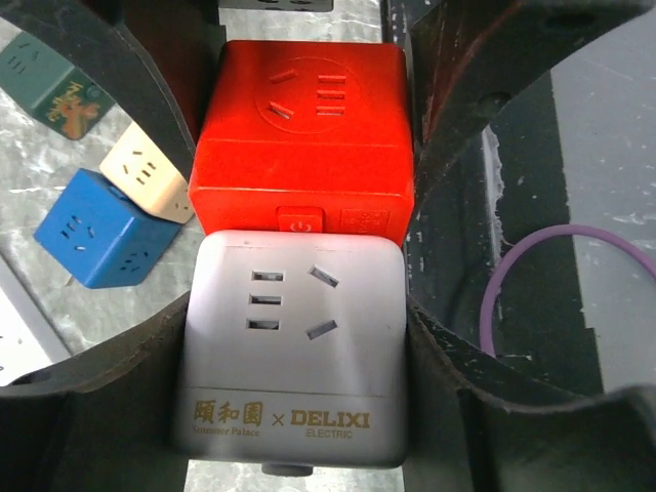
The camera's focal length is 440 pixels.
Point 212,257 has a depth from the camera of 11.5 cm.
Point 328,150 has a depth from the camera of 11.7 cm.
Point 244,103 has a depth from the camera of 12.4 cm.
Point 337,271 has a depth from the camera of 11.4 cm.
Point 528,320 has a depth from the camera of 31.2 cm.
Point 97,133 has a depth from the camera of 36.7 cm.
